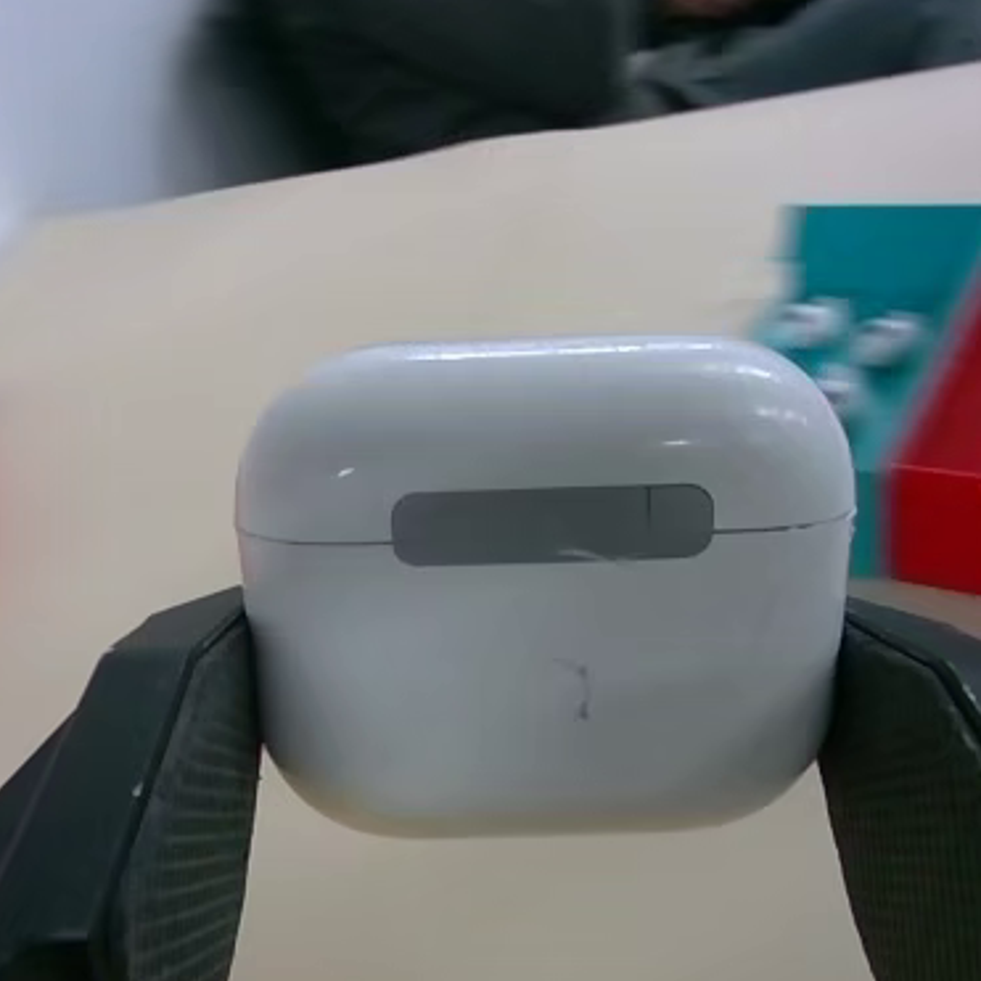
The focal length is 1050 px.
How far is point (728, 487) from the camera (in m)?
0.083
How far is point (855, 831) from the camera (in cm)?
9.0
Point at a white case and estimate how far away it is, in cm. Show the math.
Position in the image: (506, 643)
Edge pixels: (246, 596), (843, 575)
Size in pixels = sqrt((843 - 246)**2 + (596 - 575)**2) = 597 px
Real size ~ 5.0 cm
Depth = focal length * real size / size in pixels = 1050 * 5.0 / 597 = 8.8 cm
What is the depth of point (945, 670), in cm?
7.9
